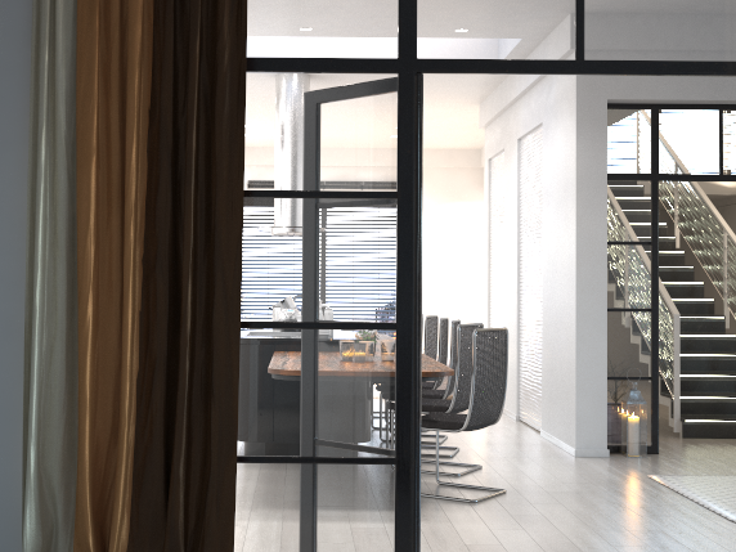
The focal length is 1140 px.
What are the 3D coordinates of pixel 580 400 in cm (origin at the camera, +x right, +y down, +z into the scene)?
(160, 94, 874)

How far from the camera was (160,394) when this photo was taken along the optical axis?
13.4 ft

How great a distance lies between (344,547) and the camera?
4.46 metres

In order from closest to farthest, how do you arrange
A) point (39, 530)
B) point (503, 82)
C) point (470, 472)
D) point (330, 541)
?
1. point (39, 530)
2. point (330, 541)
3. point (470, 472)
4. point (503, 82)

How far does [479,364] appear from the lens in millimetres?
6820

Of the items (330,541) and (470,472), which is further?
(470,472)

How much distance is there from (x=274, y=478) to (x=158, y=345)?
0.75 meters

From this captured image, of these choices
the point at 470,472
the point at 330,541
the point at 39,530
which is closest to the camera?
the point at 39,530

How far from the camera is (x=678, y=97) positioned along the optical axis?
882 centimetres

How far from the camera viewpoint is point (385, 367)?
14.7 feet

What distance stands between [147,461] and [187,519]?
0.83 ft

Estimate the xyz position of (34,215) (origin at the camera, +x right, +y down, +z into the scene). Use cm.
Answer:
(-123, -22, 413)

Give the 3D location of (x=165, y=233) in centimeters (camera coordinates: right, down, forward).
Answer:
(-74, -15, 410)

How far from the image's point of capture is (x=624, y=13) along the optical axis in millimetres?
4546

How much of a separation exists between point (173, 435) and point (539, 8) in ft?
7.15

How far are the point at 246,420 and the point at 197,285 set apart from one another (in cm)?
64

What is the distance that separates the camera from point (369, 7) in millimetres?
4489

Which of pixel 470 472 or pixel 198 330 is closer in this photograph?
pixel 198 330

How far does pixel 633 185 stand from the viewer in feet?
29.5

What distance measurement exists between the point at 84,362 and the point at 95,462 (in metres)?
0.37

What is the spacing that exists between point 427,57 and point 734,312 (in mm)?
7692

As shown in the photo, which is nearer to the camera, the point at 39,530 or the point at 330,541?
the point at 39,530

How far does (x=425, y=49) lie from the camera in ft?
14.8
